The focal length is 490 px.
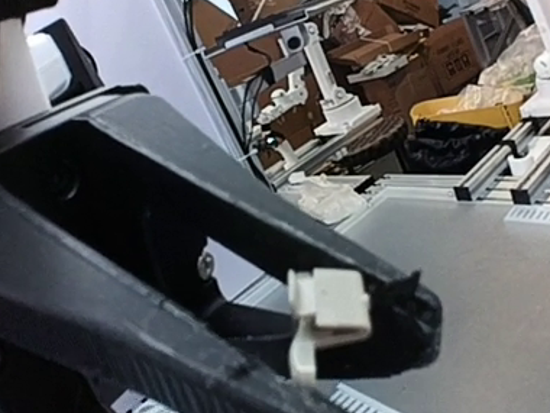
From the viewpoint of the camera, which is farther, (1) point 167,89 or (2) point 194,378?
(1) point 167,89

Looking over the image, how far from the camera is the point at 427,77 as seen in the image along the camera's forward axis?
11.872 ft

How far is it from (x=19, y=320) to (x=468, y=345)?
492mm

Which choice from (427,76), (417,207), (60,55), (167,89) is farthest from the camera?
(427,76)

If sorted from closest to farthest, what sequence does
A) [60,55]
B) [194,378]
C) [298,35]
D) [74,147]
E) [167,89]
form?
1. [194,378]
2. [74,147]
3. [60,55]
4. [167,89]
5. [298,35]

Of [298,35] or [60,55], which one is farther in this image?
[298,35]

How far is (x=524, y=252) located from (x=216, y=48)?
1.705 ft

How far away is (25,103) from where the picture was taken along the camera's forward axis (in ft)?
0.370

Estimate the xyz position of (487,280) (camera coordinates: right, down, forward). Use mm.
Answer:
(255, 90, 554)

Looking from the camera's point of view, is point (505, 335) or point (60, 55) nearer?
point (60, 55)

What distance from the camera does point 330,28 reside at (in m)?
4.063

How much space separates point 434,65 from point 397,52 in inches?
12.47

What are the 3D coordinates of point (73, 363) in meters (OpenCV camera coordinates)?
(-0.029, 0.022, 0.065)

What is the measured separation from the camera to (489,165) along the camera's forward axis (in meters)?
0.767

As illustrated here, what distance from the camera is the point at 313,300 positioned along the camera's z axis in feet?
0.230

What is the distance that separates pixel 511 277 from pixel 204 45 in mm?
552

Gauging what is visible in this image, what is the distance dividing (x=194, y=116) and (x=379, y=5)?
3.898 metres

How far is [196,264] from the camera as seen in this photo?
110 millimetres

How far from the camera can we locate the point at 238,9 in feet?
12.016

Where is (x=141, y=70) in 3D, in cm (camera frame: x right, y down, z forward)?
(-20.4, -20.4, 71.0)

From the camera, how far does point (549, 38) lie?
77.7 cm

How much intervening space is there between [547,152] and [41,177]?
2.592 ft

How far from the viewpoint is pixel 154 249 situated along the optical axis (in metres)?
0.106
